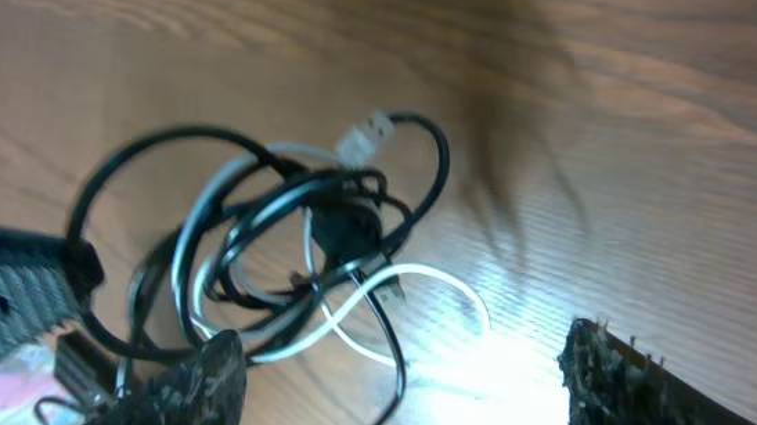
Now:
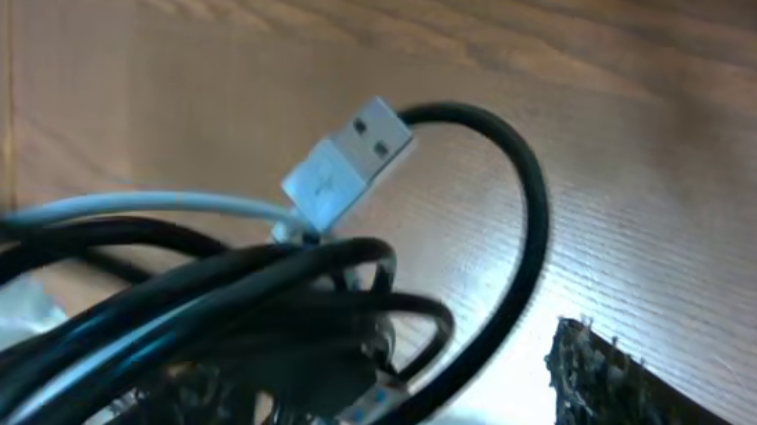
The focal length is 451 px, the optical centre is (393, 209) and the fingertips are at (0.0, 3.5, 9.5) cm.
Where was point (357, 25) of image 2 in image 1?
[319, 44]
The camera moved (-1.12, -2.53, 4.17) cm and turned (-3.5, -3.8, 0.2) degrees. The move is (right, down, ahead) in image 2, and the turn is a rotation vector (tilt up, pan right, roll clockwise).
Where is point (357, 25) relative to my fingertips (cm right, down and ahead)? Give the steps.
Same point in image 1: (319, 44)
Lens distortion: small
With the camera's turn undone = (319, 44) rotated by (3.5, 3.8, -0.2) degrees = (347, 14)
Parallax in y = 14 - 25 = -11 px
Pixels from centre = 14 - 209 = -195 px
Depth = (focal length * move down - pixels from centre * move ahead) / parallax = (451 * (-2.53) - (-195) * 4.17) / (-11) = (-1141.03 - (-813.15)) / (-11) = -327.88 / (-11) = 29.8 cm
Right of the camera = (x - centre x) * depth / focal length = (357 - 393) * 29.8 / 451 = -2.4 cm
Down from the camera = (y - centre y) * depth / focal length = (25 - 209) * 29.8 / 451 = -12.2 cm
Offset = (right, down, depth) - fingertips = (-2.4, -12.2, 29.8) - (0.0, 3.5, 9.5) = (-2.4, -15.7, 20.3) cm
Between the fingers? no
